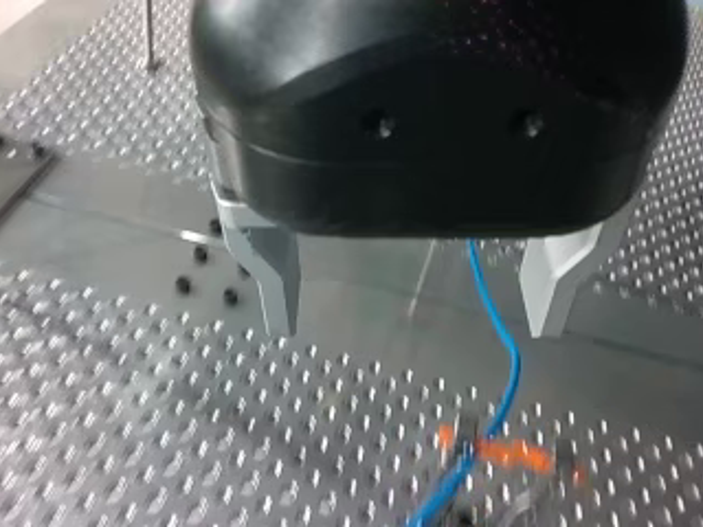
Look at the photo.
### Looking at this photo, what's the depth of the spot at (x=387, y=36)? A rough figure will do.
Around 3 inches.

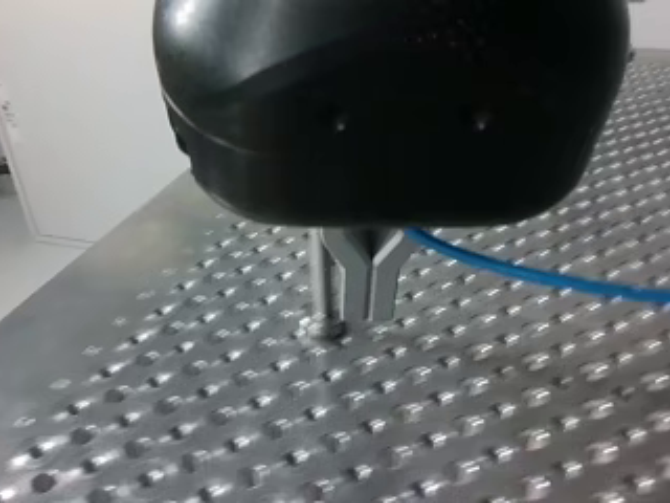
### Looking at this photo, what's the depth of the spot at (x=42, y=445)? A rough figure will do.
Around 8 inches.

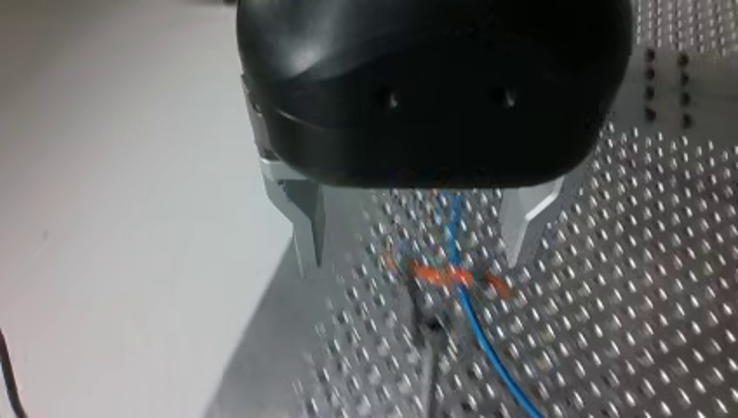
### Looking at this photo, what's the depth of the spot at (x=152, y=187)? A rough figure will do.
Around 18 inches.

